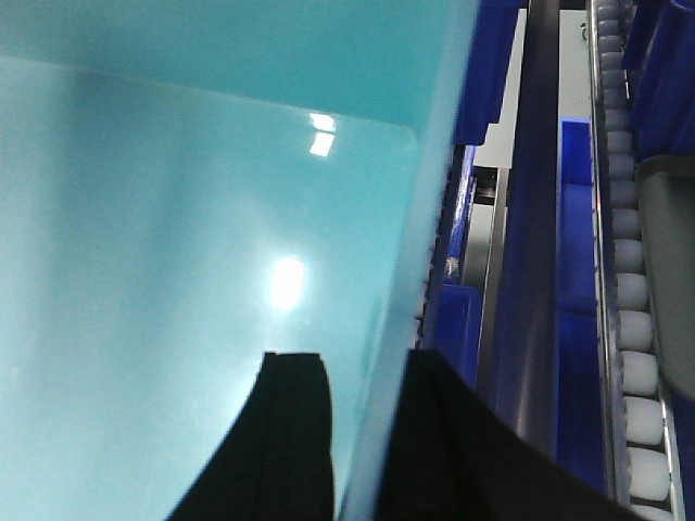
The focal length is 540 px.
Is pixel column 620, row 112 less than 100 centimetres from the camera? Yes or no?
yes
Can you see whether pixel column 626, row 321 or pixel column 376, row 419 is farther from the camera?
I think pixel column 626, row 321.
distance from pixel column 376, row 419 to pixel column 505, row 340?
About 30.0 centimetres apart.
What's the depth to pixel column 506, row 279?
39.8 centimetres from the camera.
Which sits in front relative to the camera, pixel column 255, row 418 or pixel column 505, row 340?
That would be pixel column 255, row 418.
